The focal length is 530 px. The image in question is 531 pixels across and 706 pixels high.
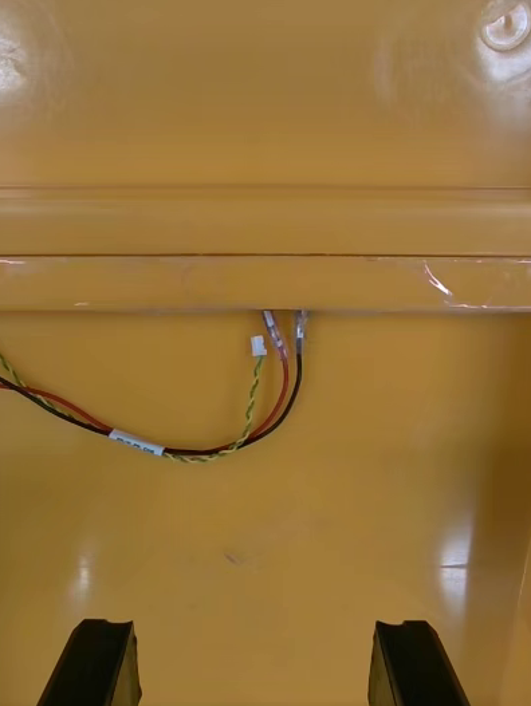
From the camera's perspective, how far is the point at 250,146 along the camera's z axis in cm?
20.2

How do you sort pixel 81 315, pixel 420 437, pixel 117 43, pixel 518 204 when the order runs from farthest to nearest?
pixel 420 437 → pixel 81 315 → pixel 117 43 → pixel 518 204

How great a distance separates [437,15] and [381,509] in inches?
7.89

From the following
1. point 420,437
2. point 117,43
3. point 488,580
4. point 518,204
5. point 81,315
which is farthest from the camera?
point 488,580

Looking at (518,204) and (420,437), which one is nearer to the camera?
(518,204)

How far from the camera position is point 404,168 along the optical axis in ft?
0.676

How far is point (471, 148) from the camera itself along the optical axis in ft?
0.674

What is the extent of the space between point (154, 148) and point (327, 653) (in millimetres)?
254

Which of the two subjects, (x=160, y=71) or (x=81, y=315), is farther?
(x=81, y=315)

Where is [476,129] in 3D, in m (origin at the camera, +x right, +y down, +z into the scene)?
(0.079, -0.084, 0.204)

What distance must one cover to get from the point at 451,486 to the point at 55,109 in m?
0.228

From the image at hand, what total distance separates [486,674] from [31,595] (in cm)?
24.2

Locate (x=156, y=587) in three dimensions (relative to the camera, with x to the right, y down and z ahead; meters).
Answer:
(-0.054, 0.115, 0.252)

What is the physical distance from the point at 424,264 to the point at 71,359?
147 mm

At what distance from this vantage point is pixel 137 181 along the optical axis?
0.667 feet

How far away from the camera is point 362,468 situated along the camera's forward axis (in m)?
0.239

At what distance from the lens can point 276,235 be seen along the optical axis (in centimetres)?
14.8

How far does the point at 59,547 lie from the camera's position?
244mm

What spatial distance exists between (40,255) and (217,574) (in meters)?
0.175

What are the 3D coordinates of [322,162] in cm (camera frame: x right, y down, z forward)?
(2.1, -7.2, 20.4)

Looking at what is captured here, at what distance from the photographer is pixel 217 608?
0.257 metres

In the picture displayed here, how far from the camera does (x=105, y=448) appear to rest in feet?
0.759

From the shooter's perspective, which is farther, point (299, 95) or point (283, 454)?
point (283, 454)
